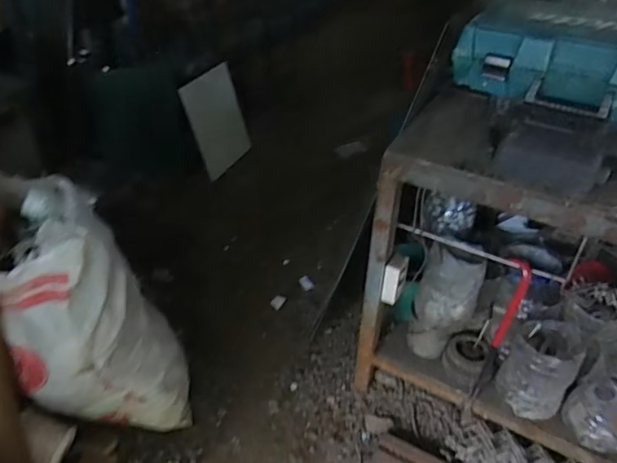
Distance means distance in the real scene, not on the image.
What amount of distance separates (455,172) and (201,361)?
3.808 feet

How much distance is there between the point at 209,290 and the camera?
210.2 centimetres

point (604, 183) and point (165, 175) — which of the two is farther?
point (165, 175)

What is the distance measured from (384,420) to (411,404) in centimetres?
10.8

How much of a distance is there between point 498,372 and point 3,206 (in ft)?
4.631

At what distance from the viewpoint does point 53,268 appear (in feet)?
3.353

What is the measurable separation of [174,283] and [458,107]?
1.369m

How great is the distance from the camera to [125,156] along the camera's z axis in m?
2.328

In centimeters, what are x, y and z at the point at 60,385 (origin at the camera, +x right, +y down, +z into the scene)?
(-63.9, 39.9, 123.0)

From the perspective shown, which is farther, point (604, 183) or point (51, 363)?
point (51, 363)

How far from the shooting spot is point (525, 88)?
39.02 inches

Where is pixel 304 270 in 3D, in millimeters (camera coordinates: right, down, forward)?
(-21, 171, 2178)

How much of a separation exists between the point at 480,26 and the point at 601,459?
3.781ft

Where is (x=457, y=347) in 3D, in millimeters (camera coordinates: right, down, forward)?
(454, 356, 1552)

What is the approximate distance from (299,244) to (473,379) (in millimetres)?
1042

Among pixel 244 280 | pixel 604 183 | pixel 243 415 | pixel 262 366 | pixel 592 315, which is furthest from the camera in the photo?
pixel 244 280

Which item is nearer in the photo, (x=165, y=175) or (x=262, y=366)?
(x=262, y=366)

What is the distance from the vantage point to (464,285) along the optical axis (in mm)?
1400

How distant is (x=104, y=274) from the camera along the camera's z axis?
1184 millimetres

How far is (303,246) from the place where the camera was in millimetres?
2277

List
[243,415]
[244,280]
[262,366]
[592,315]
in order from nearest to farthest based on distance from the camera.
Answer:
[592,315], [243,415], [262,366], [244,280]

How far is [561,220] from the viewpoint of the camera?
41.77 inches

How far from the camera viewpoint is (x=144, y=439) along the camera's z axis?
1519 mm
